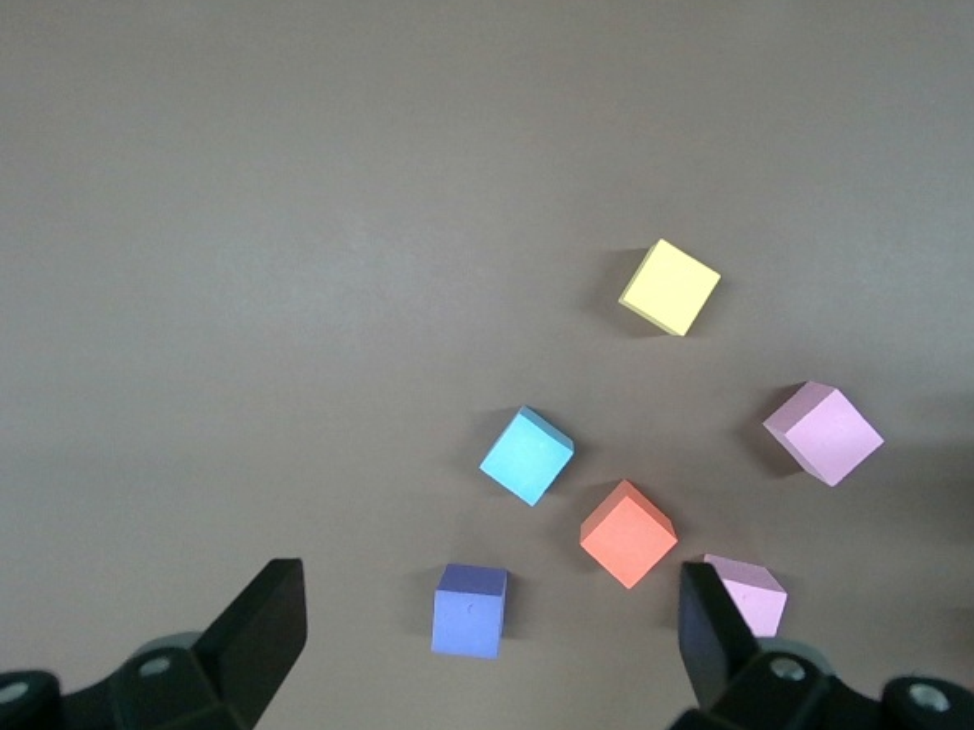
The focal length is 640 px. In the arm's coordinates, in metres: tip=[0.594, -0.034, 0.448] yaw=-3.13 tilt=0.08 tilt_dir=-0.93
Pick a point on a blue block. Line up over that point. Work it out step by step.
Blue block: pixel (532, 449)
Going straight down, the gripper lands at: (544, 410)
Offset right in the image: about -0.010 m
Offset up in the image: about -0.028 m
Image right, in the arm's axes = (cos(yaw), sin(yaw)) = (cos(-3.13), sin(-3.13)) = (-1.000, -0.012)
Image up, in the arm's axes = (-sin(yaw), cos(yaw)) = (0.012, -1.000)
Move = offset right * image right + offset up * image up = -0.010 * (-1.000, -0.012) + (-0.028) * (0.012, -1.000) = (0.010, 0.028) m
New position = tip + move = (0.594, -0.034) + (0.010, 0.028) = (0.604, -0.006) m
Length of the move = sqrt(0.010^2 + 0.028^2) = 0.030 m
Already lined up (within 0.02 m)? 0.030 >= 0.02, so no
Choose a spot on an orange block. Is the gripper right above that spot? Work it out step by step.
Orange block: pixel (627, 535)
Going straight down, the gripper lands at: (544, 410)
Offset right in the image: about 0.073 m
Offset up in the image: about -0.104 m
Image right, in the arm's axes = (cos(yaw), sin(yaw)) = (cos(-3.13), sin(-3.13)) = (-1.000, -0.012)
Image up, in the arm's axes = (-sin(yaw), cos(yaw)) = (0.012, -1.000)
Move = offset right * image right + offset up * image up = 0.073 * (-1.000, -0.012) + (-0.104) * (0.012, -1.000) = (-0.074, 0.103) m
New position = tip + move = (0.594, -0.034) + (-0.074, 0.103) = (0.520, 0.069) m
Length of the move = sqrt((-0.074)^2 + 0.103^2) = 0.127 m
Lined up (within 0.02 m)? 0.127 >= 0.02, so no
